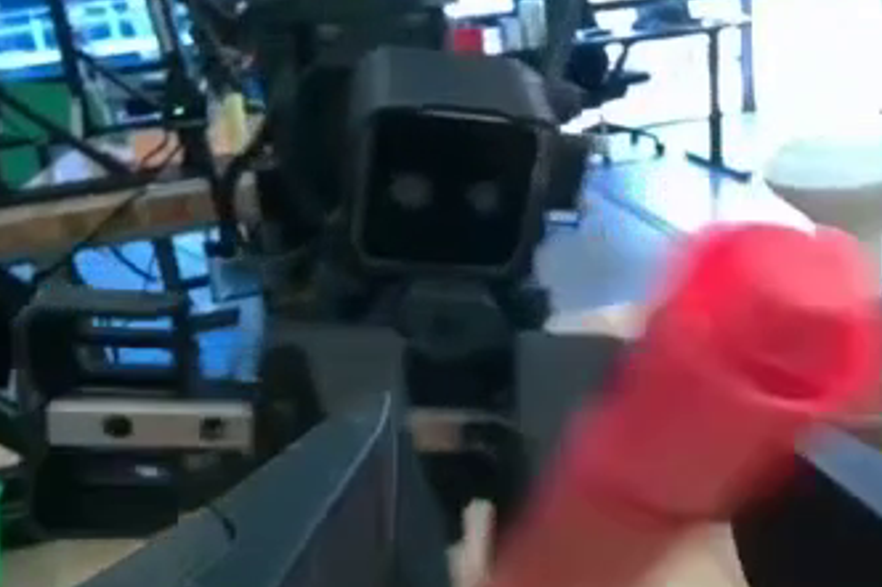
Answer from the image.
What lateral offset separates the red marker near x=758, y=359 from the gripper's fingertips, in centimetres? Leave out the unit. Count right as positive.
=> +1.3
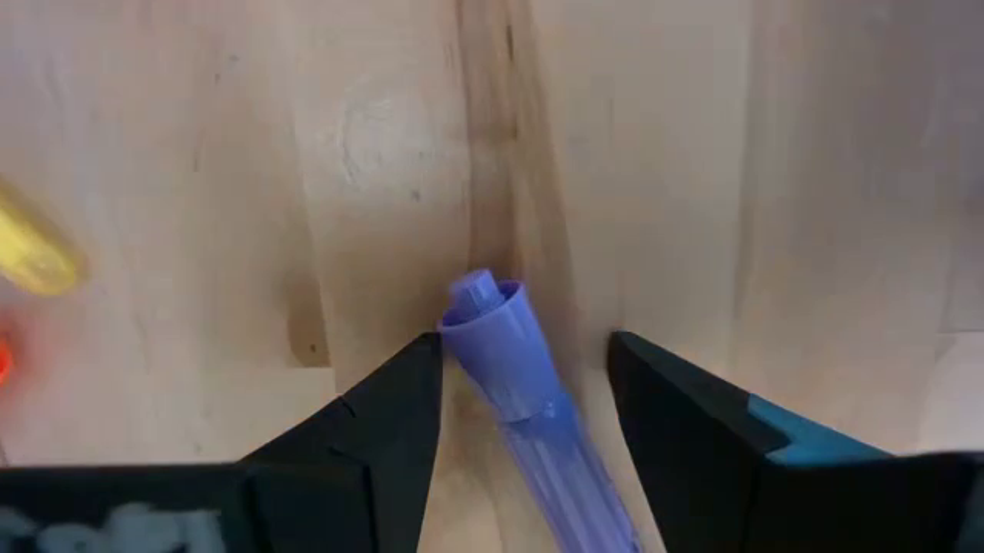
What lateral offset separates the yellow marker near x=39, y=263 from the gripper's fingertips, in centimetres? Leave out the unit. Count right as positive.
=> -10.7
